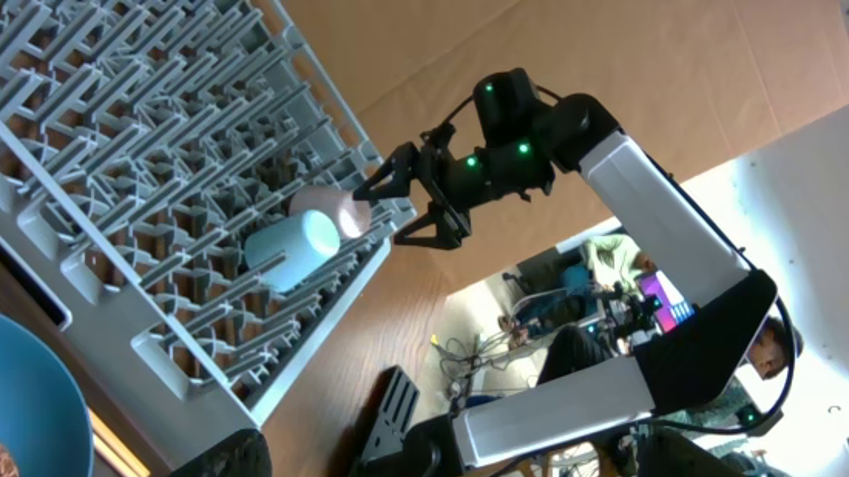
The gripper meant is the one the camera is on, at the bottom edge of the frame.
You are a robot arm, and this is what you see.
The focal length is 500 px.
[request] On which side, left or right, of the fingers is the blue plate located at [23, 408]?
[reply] Hmm, left.
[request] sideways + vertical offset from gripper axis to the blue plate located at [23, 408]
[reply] Shift 288 mm to the left and 150 mm down.
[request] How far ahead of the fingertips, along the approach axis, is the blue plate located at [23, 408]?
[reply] Still 186 mm.
